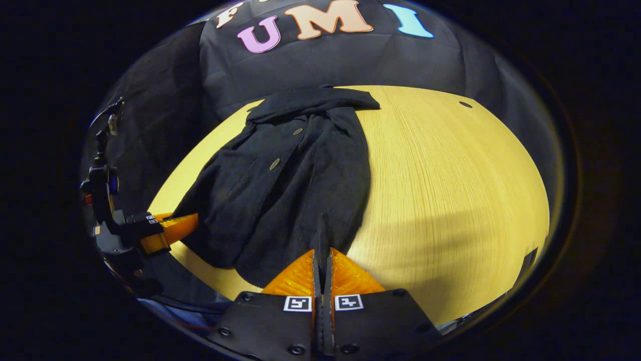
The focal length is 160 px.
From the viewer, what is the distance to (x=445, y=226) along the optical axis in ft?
0.459

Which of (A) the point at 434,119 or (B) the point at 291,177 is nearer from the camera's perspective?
(B) the point at 291,177

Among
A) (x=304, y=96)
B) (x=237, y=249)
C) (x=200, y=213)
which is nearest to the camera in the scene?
(x=237, y=249)

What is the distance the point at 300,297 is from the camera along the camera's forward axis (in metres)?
0.070

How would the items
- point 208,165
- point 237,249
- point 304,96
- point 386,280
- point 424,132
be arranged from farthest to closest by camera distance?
point 304,96, point 208,165, point 424,132, point 237,249, point 386,280

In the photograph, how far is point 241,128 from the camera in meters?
0.412

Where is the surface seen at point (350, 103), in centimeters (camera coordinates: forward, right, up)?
(31.3, 7.4, 23.8)

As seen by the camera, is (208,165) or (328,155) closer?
(328,155)

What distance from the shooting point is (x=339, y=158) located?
220 millimetres

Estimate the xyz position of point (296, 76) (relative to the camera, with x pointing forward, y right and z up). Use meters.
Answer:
(0.604, -0.102, 0.664)

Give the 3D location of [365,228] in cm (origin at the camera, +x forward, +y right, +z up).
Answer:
(16.2, 5.0, -3.7)

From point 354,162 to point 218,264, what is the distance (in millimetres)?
233

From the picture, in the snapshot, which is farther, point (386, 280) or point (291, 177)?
point (291, 177)

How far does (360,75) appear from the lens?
1.721 ft

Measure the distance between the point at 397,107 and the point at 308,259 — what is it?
432 mm

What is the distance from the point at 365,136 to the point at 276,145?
155mm

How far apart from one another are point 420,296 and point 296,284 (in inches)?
4.66

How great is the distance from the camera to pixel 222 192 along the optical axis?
22.8 cm

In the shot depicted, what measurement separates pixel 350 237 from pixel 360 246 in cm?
1.5

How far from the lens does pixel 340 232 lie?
0.517 ft

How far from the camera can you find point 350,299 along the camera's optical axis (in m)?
0.066

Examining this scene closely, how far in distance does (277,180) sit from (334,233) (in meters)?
0.107

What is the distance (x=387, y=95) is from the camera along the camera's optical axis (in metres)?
0.396
